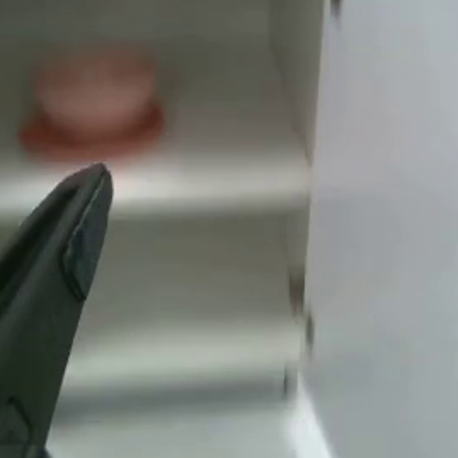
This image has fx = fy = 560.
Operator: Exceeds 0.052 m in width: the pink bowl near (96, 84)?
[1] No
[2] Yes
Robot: 2
